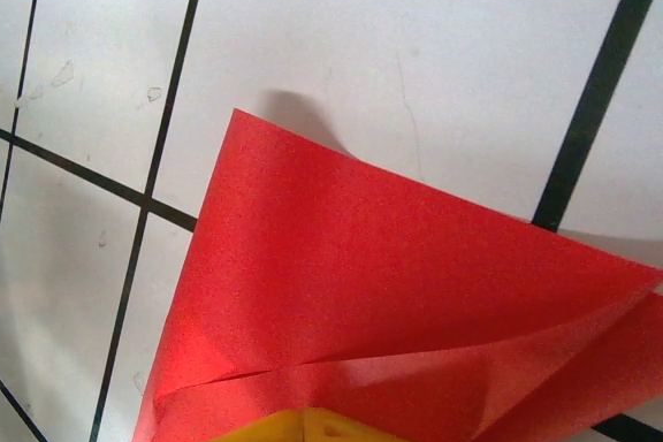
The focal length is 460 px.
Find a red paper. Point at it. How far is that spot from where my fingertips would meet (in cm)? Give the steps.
Where the fingertips would meet: at (304, 432), depth ≈ 9.3 cm
Red paper: at (347, 288), depth ≈ 8.6 cm
Ahead = object depth − fingertip depth = 8.6 − 9.3 = -0.7 cm
Right of the fingertips ≈ 0.8 cm
Down from the fingertips ≈ -3.0 cm
Distance = √(ahead² + right² + down²) = √((-0.7)² + 0.8² + (-3.0)²) = 3.2 cm
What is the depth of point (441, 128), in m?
0.080
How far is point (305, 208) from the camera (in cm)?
9.3
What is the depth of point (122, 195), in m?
0.138
